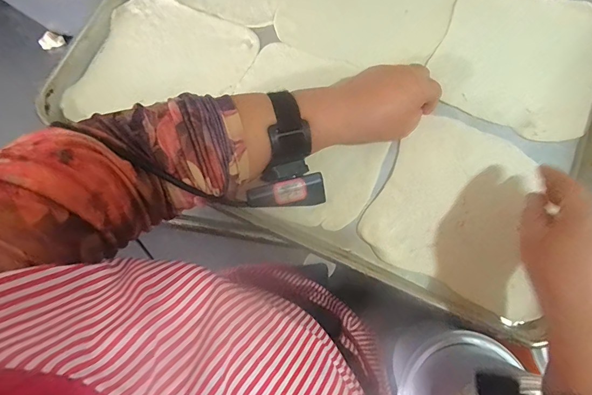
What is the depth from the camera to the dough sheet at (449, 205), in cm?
37.8
